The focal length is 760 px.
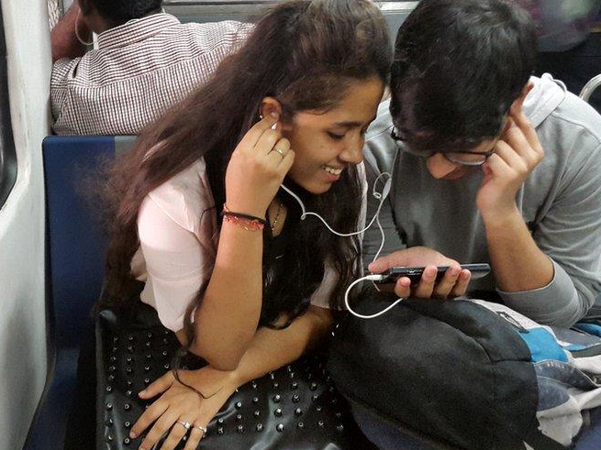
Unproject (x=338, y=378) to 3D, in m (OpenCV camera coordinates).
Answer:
(0.06, 0.26, 1.26)

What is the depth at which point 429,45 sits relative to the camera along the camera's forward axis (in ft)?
3.77

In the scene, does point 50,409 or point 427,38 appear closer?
point 427,38

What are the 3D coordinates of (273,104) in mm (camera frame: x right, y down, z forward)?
(-41, -183, 1154)

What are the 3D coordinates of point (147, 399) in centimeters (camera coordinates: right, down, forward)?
(-25, 29, 124)

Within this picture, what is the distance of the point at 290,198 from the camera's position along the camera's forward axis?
4.38ft

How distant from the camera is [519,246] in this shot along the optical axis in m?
1.35

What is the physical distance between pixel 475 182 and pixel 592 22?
1.32 meters

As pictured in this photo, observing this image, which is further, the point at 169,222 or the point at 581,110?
the point at 581,110

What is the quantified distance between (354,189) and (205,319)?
0.36 meters

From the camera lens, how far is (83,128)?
5.84 ft

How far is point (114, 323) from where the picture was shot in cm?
134

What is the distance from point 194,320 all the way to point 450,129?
518mm

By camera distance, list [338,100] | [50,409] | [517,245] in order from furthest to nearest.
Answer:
[50,409], [517,245], [338,100]

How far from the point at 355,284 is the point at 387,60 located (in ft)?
1.34

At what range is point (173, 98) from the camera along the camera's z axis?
71.6 inches

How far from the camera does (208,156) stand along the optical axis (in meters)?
1.25

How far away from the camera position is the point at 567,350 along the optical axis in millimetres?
1283

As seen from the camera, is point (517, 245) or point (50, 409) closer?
point (517, 245)

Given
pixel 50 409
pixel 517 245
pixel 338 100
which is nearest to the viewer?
pixel 338 100

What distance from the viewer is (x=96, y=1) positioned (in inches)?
79.9

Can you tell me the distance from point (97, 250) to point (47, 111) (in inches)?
13.8

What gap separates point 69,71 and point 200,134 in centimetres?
78
